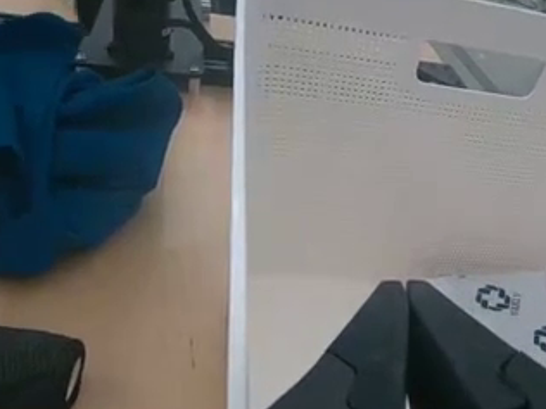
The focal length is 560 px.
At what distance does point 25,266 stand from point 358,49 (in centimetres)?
24.7

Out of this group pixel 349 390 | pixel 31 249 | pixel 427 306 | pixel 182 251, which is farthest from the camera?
pixel 182 251

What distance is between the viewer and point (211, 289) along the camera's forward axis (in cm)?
40.4

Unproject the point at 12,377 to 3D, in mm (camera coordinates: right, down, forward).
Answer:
(-131, 89, 303)

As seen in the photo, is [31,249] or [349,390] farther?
[31,249]

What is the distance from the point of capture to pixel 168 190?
48.1 centimetres

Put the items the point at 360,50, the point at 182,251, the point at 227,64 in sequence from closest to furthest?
the point at 360,50, the point at 182,251, the point at 227,64

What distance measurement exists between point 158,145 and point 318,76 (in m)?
0.148

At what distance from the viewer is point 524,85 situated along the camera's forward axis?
0.337m

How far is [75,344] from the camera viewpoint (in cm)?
32.2

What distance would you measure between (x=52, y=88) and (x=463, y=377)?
400 millimetres

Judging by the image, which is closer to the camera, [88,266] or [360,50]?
[360,50]

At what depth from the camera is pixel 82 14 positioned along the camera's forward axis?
46.6cm

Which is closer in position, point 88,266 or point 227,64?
point 88,266

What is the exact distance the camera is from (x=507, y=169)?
1.187 feet

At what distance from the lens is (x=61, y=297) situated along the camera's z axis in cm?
38.2

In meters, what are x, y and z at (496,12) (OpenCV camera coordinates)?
(0.127, -0.109, 0.305)

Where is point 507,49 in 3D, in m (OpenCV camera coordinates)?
(0.138, -0.092, 0.317)

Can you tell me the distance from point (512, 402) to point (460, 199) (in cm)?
33.3

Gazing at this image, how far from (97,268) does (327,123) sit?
0.191 metres

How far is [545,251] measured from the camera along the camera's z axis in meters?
0.401

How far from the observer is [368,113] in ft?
1.100

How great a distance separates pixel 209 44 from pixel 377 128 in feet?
1.129
